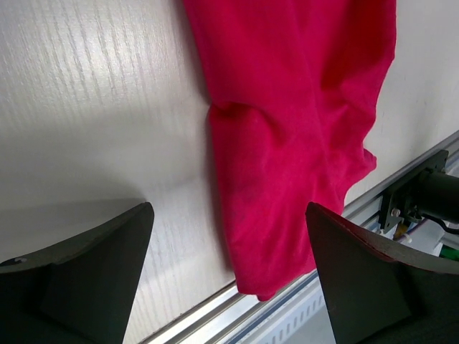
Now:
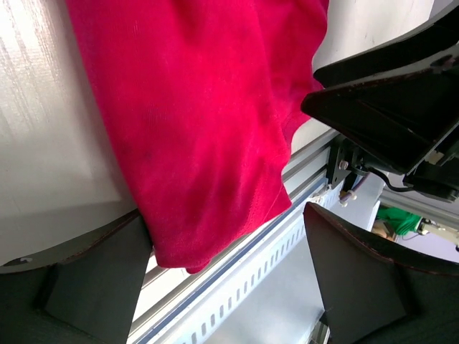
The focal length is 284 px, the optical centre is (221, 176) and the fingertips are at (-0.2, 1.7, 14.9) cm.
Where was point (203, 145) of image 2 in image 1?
[276, 208]
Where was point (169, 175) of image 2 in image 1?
[252, 228]
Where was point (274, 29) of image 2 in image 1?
[333, 123]
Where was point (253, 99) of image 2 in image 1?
[315, 172]
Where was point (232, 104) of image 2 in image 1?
[299, 178]
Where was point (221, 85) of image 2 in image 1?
[292, 167]
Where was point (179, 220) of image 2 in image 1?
[257, 260]
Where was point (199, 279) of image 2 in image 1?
[265, 305]
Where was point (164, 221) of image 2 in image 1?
[247, 260]
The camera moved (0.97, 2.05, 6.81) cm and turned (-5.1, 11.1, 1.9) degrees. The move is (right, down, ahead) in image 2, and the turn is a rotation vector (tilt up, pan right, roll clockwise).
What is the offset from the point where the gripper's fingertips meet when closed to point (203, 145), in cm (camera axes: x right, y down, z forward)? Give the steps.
Match in image 1: (276, 208)
Lens distortion: small
With the camera's turn undone = (276, 208) rotated by (5.1, -11.1, -1.9) degrees = (221, 181)
Parallax in y = 181 - 145 = 36 px
Pixels from centre = 181 - 176 = 5 px
Depth = (focal length * move down - pixels from centre * move ahead) / parallax = (284 * 2.05 - 5 * 6.81) / 36 = (582.2 - 34.05) / 36 = 548.15 / 36 = 15.2 cm
Right of the camera = (x - centre x) * depth / focal length = (203 - 221) * 15.2 / 284 = -1.0 cm
Down from the camera = (y - centre y) * depth / focal length = (145 - 176) * 15.2 / 284 = -1.7 cm
From the fingertips = (right, down, depth) - fingertips = (-1.0, -1.7, 15.2) - (-0.2, 1.7, 14.9) = (-0.8, -3.4, 0.3) cm
Between the fingers? no
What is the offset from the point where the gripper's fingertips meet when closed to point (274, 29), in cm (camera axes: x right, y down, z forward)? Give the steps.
Match in image 1: (333, 123)
Lens distortion: small
With the camera's turn undone = (333, 123) rotated by (5.1, -11.1, -1.9) degrees = (273, 97)
Parallax in y = 97 - 29 = 68 px
Pixels from centre = 97 - 176 = -79 px
Depth = (focal length * move down - pixels from centre * move ahead) / parallax = (284 * 2.05 - (-79) * 6.81) / 68 = (582.2 - (-537.99)) / 68 = 1120.19 / 68 = 16.5 cm
Right of the camera = (x - centre x) * depth / focal length = (274 - 221) * 16.5 / 284 = 3.1 cm
Down from the camera = (y - centre y) * depth / focal length = (29 - 176) * 16.5 / 284 = -8.5 cm
From the fingertips = (right, down, depth) - fingertips = (3.1, -8.5, 16.5) - (-0.2, 1.7, 14.9) = (3.3, -10.2, 1.6) cm
Between the fingers? no
